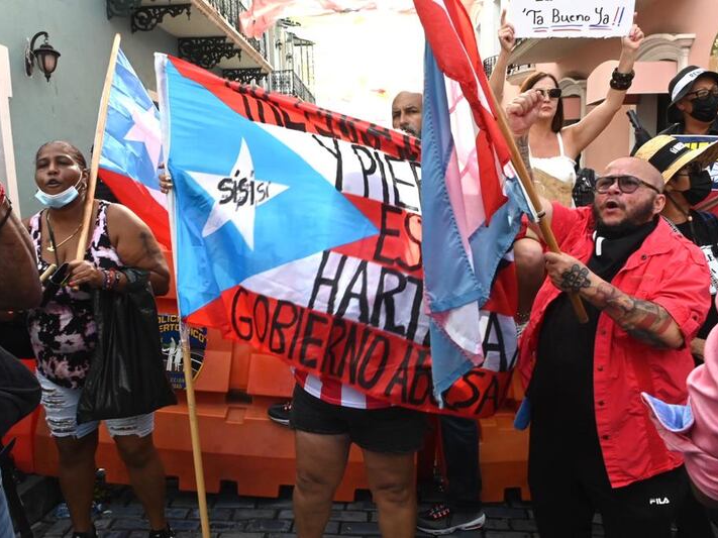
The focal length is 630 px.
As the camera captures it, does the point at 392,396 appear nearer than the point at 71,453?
Yes

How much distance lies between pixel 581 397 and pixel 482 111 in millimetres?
1077

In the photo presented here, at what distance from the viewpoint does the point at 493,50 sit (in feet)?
78.4

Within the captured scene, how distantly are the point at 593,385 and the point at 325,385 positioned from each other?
97 cm

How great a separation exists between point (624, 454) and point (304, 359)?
1.16m

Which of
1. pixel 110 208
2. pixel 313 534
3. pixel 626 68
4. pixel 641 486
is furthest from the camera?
pixel 626 68

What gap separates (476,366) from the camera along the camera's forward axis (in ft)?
7.23

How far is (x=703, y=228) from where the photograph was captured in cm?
291

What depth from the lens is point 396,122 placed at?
12.4 ft

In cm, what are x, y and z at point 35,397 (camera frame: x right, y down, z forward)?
(-98, 39, 191)

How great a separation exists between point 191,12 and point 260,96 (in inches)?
391

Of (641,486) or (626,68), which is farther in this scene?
(626,68)

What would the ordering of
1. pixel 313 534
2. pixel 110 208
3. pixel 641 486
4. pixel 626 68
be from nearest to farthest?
1. pixel 641 486
2. pixel 313 534
3. pixel 110 208
4. pixel 626 68

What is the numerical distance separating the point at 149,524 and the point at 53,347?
1120 millimetres

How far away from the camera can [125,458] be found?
308cm

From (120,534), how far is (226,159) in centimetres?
211

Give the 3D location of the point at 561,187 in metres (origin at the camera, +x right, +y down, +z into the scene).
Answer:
(1.13, -0.46, 3.55)

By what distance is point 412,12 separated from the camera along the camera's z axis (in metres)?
8.82

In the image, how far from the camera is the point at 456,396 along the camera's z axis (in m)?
2.36

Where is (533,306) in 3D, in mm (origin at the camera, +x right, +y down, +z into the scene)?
(694, 149, 2531)

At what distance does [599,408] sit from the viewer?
2.20m

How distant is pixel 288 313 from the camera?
2.42 metres

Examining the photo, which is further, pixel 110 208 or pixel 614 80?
pixel 614 80
